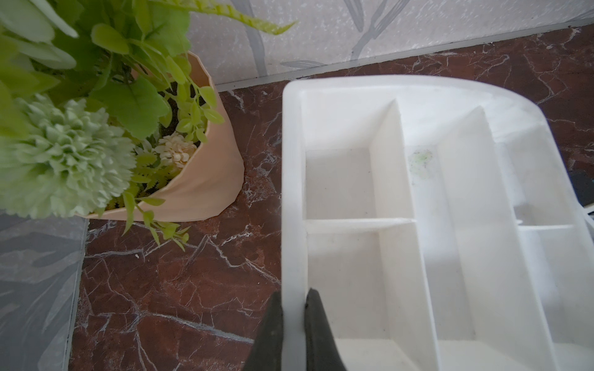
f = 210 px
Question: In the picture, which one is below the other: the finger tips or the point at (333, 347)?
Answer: the point at (333, 347)

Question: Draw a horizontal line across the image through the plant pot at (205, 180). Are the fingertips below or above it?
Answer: below

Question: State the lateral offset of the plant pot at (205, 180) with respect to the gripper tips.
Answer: left by 10.0 cm

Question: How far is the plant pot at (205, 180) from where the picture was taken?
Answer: about 23.2 cm

